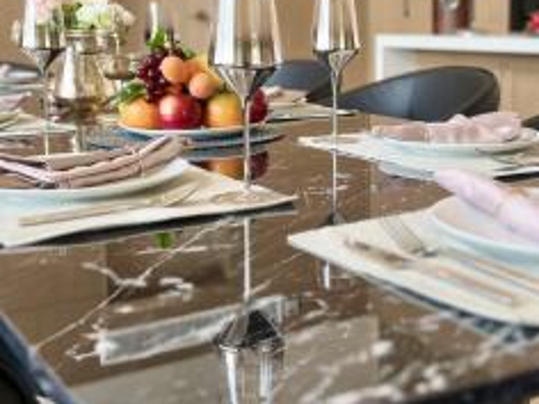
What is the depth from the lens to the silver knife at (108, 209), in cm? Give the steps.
Edge pixels: (20, 226), (199, 189)
Actual size parallel to the image plane ~ 19.6 cm
Size in pixels = sqrt((199 - 20)**2 + (226 - 189)**2) = 183 px
Focal length ~ 880 px
Distance = focal length * actual size / size in pixels = 880 * 19.6 / 183 = 94.3 cm
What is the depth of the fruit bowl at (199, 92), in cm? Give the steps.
Edge pixels: (114, 102), (267, 102)
Actual size parallel to the image plane ~ 26.4 cm
Size in pixels = 267 - 114 = 153 px
Distance = focal length * actual size / size in pixels = 880 * 26.4 / 153 = 151.8 cm
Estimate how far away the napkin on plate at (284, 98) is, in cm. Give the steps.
Edge pixels: (266, 97), (305, 94)
Actual size parallel to the image plane ~ 9.3 cm
Size in pixels = sqrt((305 - 266)**2 + (97 - 94)**2) = 39 px
Distance = focal length * actual size / size in pixels = 880 * 9.3 / 39 = 209.8 cm
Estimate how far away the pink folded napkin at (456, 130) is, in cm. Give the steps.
Edge pixels: (371, 131), (523, 126)
Actual size parallel to the image plane ~ 22.6 cm
Size in pixels = sqrt((523 - 371)**2 + (131 - 126)**2) = 152 px
Distance = focal length * actual size / size in pixels = 880 * 22.6 / 152 = 130.8 cm
